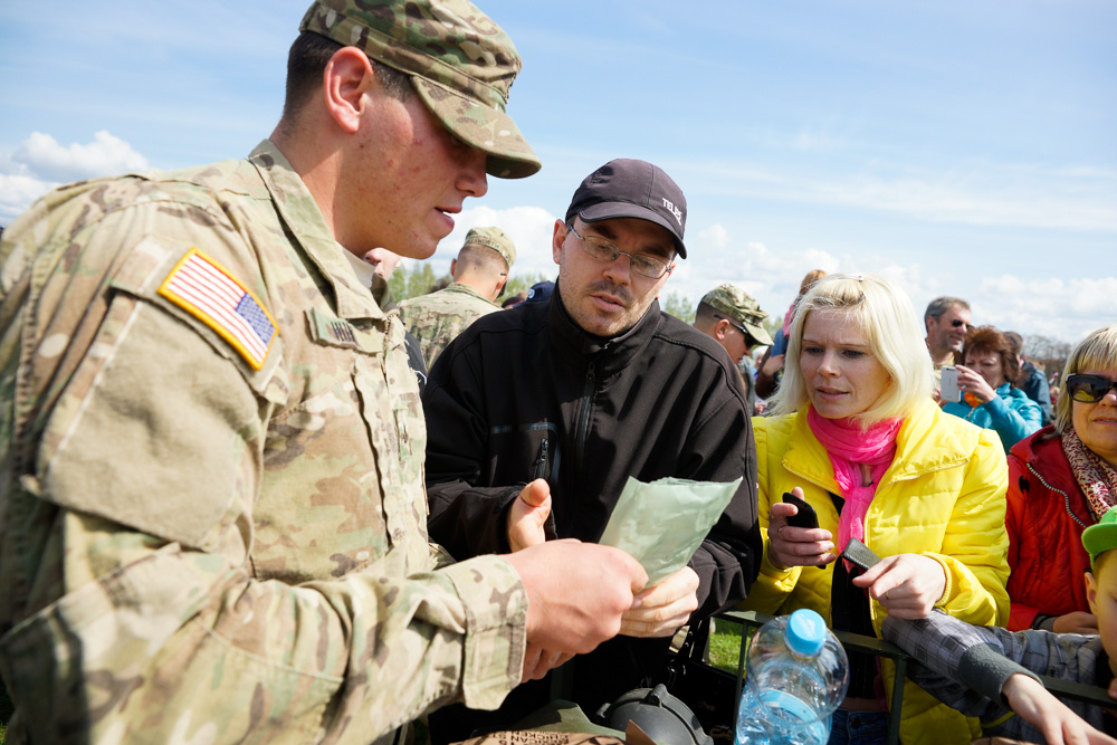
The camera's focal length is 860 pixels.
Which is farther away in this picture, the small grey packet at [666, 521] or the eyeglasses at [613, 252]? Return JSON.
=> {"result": "eyeglasses"}
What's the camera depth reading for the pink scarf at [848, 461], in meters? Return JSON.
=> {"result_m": 1.68}
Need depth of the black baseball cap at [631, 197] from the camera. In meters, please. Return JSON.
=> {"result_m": 1.47}
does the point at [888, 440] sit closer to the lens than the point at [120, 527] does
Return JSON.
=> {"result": false}
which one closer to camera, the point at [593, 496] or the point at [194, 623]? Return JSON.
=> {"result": "point at [194, 623]"}
